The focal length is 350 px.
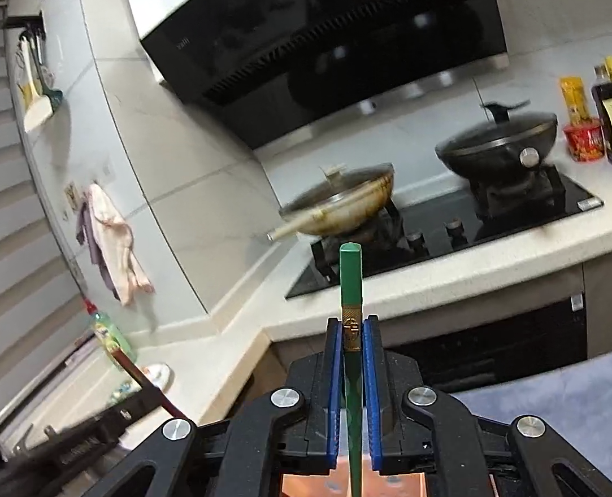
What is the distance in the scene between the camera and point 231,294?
909 millimetres

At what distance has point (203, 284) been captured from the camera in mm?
846

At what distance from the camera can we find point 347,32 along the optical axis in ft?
2.65

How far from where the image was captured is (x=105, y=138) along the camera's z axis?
72.3 cm

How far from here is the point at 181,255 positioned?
0.81 m

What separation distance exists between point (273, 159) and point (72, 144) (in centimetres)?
70.3

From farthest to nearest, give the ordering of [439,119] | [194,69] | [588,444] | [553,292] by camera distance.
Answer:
[439,119] → [194,69] → [553,292] → [588,444]

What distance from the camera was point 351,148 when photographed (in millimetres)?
1127

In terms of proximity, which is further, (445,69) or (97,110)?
(445,69)

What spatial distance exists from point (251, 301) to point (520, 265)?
679 millimetres

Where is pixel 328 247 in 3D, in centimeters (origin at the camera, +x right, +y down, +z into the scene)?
(6.1, -0.4, 95.2)

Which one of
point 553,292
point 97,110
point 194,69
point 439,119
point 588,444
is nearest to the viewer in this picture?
point 588,444

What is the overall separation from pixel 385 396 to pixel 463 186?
3.486ft

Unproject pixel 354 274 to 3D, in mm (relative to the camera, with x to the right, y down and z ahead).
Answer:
(15, 8, 112)

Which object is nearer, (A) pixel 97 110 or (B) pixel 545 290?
(B) pixel 545 290

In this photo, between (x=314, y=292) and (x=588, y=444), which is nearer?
(x=588, y=444)

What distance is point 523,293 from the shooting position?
552mm

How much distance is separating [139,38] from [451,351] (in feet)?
3.68

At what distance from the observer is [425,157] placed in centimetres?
105.7

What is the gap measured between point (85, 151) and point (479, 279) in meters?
0.96

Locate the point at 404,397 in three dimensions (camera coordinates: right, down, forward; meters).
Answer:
(0.022, 0.035, 0.075)

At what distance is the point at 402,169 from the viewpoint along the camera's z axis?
1.10 m

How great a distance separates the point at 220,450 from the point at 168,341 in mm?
952
